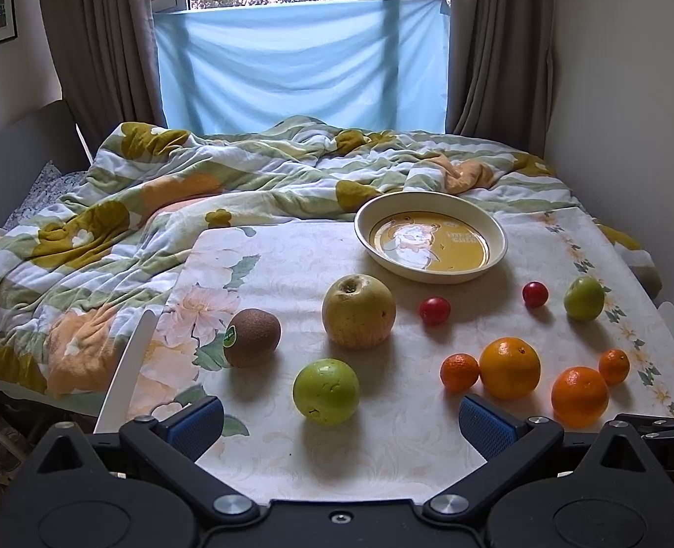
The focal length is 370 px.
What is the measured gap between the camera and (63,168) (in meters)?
1.182

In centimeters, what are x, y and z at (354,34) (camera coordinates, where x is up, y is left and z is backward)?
(102.3, -6.8, -132.2)

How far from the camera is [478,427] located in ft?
0.379

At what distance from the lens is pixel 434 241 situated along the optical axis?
47.1cm

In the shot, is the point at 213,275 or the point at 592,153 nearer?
the point at 213,275

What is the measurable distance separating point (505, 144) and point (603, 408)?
1.485 m

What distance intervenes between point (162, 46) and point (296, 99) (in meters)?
0.682

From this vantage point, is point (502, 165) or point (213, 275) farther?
point (502, 165)

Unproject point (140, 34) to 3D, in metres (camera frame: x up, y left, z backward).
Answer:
(0.974, 0.767, -1.072)

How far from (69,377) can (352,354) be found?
0.604 meters

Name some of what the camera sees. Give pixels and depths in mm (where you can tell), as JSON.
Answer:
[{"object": "floral-clothed table", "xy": [390, 444], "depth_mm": 266}, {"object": "empty cream plate", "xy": [431, 242], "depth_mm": 469}, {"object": "yellow apple", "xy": [358, 311], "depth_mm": 316}, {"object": "kiwi", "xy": [252, 337], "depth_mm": 316}, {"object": "rumpled flowered quilt", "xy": [144, 208], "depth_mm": 908}, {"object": "wall", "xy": [646, 119]}]

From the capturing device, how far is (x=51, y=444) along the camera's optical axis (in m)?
0.065

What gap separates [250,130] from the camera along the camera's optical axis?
1.565 meters

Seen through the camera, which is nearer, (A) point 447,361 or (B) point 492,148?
(A) point 447,361

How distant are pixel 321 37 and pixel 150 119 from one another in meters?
0.795

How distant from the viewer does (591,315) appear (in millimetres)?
339

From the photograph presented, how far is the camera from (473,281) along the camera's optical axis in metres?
0.415

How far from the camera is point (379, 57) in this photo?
1.389 metres
